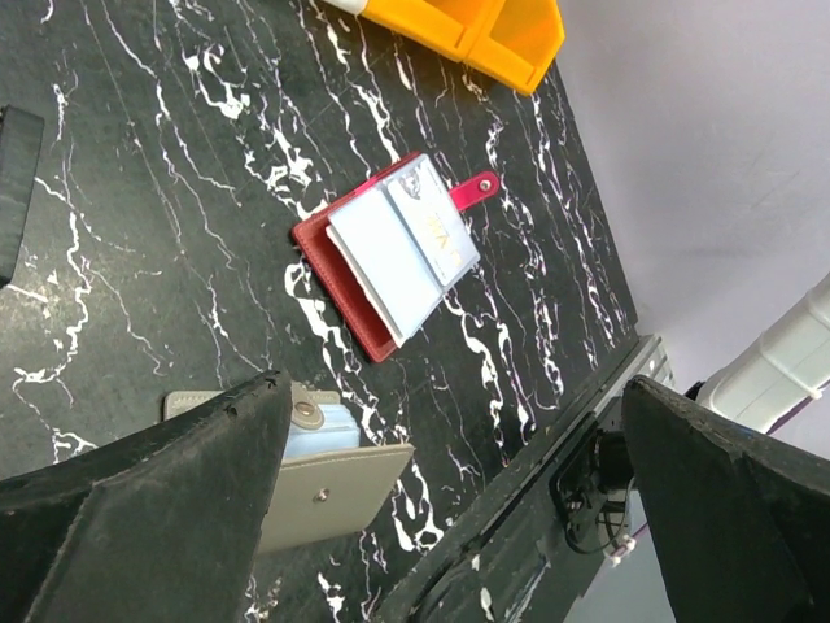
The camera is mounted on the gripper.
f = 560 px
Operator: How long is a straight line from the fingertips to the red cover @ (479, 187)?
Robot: 0.365 meters.
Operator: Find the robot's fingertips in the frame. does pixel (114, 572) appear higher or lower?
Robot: Lower.
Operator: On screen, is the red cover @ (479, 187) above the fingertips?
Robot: Yes.
